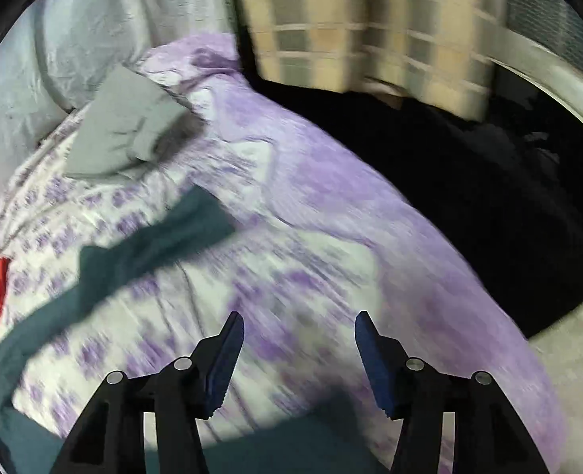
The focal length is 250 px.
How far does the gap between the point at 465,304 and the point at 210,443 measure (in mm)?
213

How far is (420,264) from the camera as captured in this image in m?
0.17

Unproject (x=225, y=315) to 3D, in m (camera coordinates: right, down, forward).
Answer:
(-0.051, 0.060, 0.179)

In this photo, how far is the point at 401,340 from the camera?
145mm

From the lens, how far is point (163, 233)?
0.23m

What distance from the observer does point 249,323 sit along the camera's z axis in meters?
0.17

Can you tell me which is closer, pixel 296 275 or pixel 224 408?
pixel 224 408

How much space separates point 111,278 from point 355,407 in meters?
0.25

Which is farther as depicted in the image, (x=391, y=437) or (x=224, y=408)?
(x=224, y=408)

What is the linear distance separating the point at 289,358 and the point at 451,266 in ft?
0.47

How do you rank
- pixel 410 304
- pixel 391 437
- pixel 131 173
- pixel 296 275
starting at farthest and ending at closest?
pixel 131 173, pixel 296 275, pixel 410 304, pixel 391 437

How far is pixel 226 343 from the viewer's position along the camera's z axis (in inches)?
3.50

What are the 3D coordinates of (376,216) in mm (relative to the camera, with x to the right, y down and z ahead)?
(75, -19, 210)

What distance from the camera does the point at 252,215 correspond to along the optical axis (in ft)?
0.79

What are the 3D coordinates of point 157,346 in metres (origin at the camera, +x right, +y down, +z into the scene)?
(-0.114, 0.089, 0.169)

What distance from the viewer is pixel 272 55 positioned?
0.23 m

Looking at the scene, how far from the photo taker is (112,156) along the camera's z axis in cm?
29.9

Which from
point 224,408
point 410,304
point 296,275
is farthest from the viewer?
point 296,275

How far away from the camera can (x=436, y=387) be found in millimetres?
57

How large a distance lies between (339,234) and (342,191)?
0.164 ft

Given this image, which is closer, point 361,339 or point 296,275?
point 361,339

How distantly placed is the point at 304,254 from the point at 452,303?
125mm

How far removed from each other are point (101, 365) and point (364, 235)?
0.914 ft
